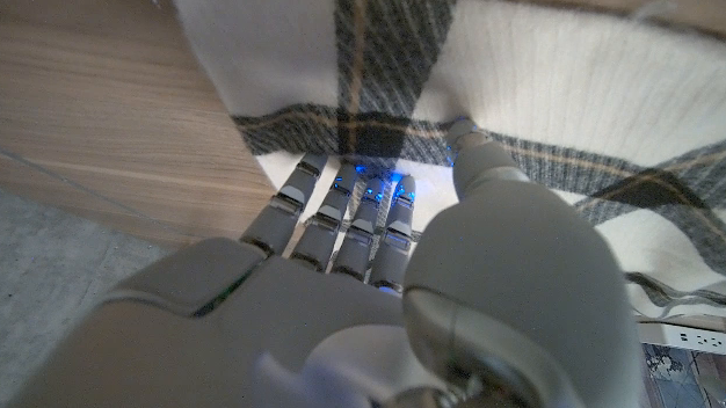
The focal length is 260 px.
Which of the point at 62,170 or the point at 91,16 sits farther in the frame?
the point at 62,170

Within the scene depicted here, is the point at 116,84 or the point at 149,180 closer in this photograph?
the point at 116,84

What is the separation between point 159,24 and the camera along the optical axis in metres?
0.12

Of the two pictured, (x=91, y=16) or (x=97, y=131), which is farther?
(x=97, y=131)

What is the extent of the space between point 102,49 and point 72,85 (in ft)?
0.18

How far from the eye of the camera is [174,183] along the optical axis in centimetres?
28.5

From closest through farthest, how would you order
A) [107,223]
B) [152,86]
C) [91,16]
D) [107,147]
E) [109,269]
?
[91,16] → [152,86] → [107,147] → [107,223] → [109,269]

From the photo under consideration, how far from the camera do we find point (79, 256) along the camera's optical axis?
0.56m

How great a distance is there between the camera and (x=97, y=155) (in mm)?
253

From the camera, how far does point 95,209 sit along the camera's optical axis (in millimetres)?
438

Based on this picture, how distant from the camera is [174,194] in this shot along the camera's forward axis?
31.6 centimetres

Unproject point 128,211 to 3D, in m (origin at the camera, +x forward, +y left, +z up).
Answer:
(0.418, 0.374, -0.012)

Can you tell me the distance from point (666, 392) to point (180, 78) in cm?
106.4

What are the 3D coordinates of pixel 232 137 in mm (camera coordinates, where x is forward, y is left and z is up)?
(187, 93, 44)

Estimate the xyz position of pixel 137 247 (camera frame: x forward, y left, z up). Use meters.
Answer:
(0.686, 0.592, -0.107)

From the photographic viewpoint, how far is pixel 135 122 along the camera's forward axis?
0.19 m

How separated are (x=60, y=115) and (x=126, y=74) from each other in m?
0.10

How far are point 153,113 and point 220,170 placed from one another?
6.8cm

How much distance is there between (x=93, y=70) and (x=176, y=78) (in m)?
0.05

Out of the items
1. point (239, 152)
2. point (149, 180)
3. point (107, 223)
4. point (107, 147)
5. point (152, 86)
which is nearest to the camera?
point (152, 86)

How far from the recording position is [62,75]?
159mm

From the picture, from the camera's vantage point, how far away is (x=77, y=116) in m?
0.20

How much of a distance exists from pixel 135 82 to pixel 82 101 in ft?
0.20
